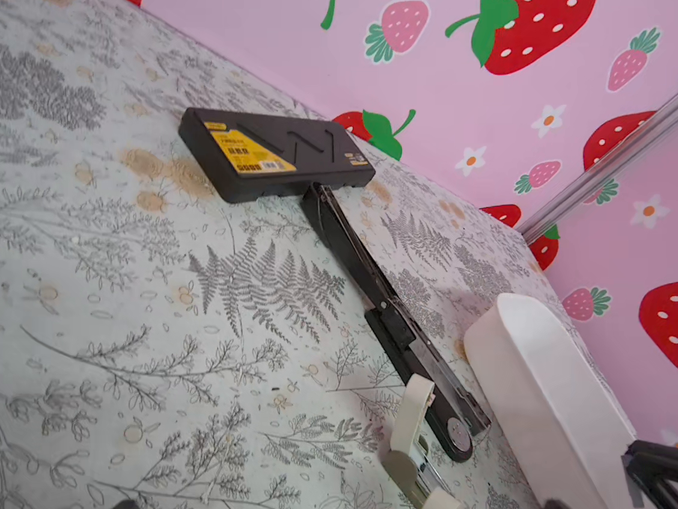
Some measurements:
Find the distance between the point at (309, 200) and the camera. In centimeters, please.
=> Estimated at 42.8 centimeters.
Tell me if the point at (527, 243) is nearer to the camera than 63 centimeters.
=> no
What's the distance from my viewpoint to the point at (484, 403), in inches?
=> The point at (484, 403) sits about 16.7 inches away.
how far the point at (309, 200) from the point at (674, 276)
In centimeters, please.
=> roughly 70.0 centimeters
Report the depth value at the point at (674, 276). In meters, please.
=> 0.715 meters, roughly.
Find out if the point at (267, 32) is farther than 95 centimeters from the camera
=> no
